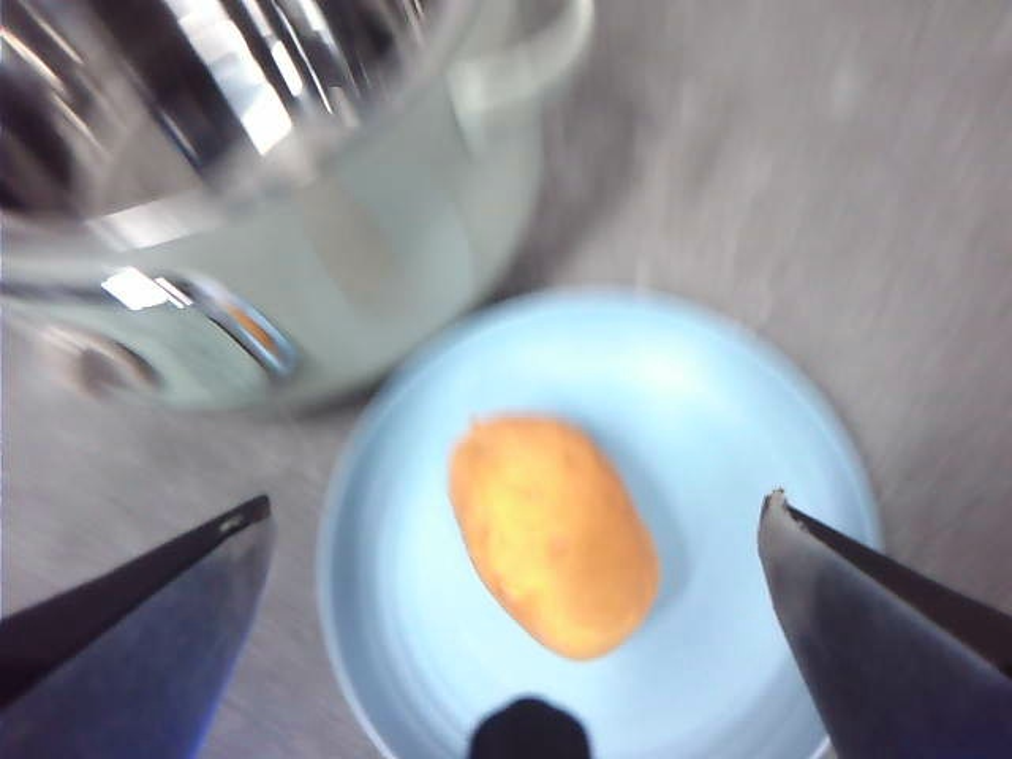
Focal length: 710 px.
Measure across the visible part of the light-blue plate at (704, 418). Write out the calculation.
Real size ≈ 20.4 cm
Edges: (321, 525), (875, 525)
Apparent size = 875 - 321 = 554 px
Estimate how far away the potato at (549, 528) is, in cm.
23.9
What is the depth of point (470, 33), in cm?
22.9
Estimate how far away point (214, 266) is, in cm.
22.3
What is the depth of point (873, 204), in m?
0.335
